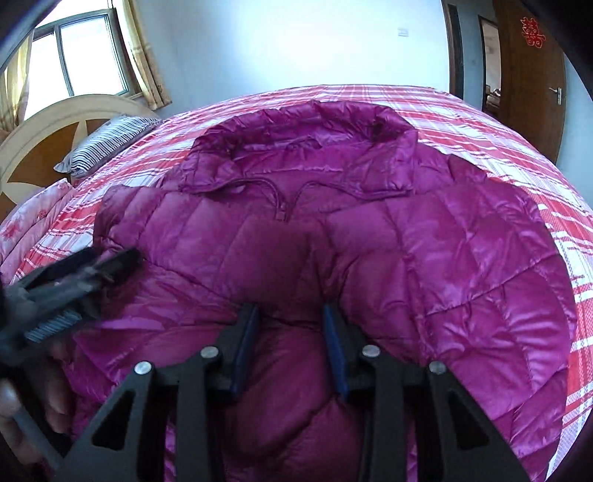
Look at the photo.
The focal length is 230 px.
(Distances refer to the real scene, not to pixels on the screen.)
1. distance from the spot at pixel (137, 170) to the spot at pixel (270, 424)?
About 53.5 centimeters.
2. Please give distance of the spot at pixel (221, 279) from the spot at pixel (113, 335).
Somewhere around 8.2 centimeters.
3. What depth would a depth sensor at the camera report for the spot at pixel (270, 424)?
About 7.1 centimeters from the camera.
